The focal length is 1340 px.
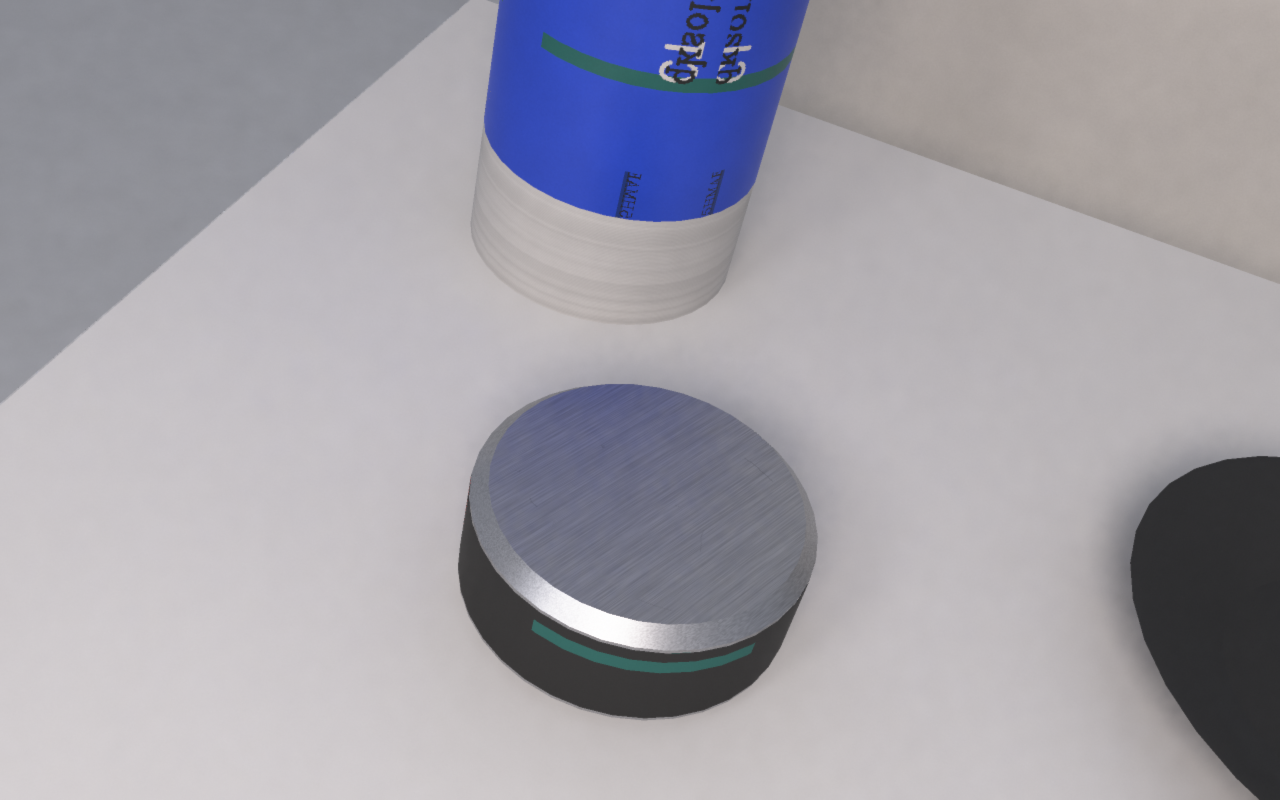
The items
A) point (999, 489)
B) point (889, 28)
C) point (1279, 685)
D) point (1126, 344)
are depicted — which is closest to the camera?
point (1279, 685)

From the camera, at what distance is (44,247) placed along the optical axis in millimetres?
1497

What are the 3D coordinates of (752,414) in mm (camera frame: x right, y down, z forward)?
(34, 4, 400)

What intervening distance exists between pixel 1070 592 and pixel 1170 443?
0.086 metres

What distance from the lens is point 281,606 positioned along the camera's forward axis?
1.043ft

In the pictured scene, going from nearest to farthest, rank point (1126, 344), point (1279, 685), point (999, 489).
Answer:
point (1279, 685)
point (999, 489)
point (1126, 344)

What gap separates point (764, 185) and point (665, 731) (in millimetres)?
243

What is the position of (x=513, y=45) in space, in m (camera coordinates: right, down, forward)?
(-0.036, -0.100, 0.378)

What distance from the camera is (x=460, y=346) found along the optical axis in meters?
0.397

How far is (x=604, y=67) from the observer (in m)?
0.360

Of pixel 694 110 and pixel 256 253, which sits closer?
pixel 694 110

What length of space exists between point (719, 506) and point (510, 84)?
0.473 ft

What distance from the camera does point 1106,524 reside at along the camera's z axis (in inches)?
15.55

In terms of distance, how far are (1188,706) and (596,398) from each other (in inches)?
6.38

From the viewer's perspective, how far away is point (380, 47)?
1952 millimetres

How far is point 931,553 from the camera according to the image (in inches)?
14.66

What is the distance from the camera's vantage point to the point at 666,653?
292 millimetres

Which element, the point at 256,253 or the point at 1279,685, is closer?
the point at 1279,685

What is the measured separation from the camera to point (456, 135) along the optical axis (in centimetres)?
47.9

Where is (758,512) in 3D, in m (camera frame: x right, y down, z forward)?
(0.028, 0.027, 0.322)

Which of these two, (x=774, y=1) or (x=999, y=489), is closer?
(x=774, y=1)

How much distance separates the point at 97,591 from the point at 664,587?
132 mm

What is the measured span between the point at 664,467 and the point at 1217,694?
154mm
